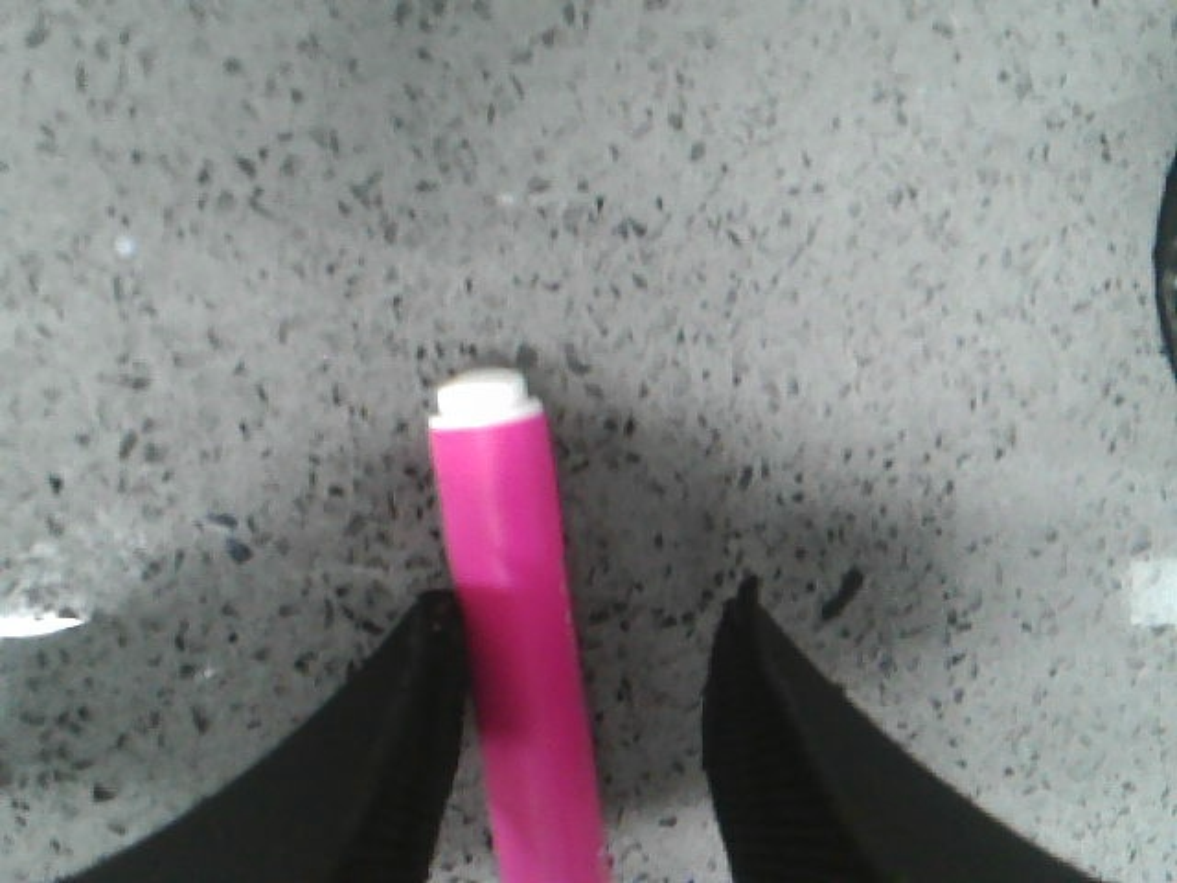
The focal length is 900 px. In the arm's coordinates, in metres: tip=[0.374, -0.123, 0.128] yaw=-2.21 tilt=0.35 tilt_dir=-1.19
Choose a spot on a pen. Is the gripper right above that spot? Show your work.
Pen: pixel (515, 628)
Spot straight below the gripper: (586, 662)
Gap right in the picture ≈ -0.009 m
Gap up in the picture ≈ 0.006 m
Picture right, in the arm's axes = (cos(yaw), sin(yaw)) = (cos(-2.21), sin(-2.21)) = (-0.597, -0.803)
Picture up, in the arm's axes = (-sin(yaw), cos(yaw)) = (0.803, -0.597)
Move = gap right × picture right + gap up × picture up = -0.009 × (-0.597, -0.803) + 0.006 × (0.803, -0.597) = (0.010, 0.004) m
Target = tip + move = (0.374, -0.123) + (0.010, 0.004) = (0.384, -0.119) m
Length of the move = √(0.010² + 0.004²) = 0.011 m
Lined up (within 0.02 m)? 0.011 < 0.02, so yes
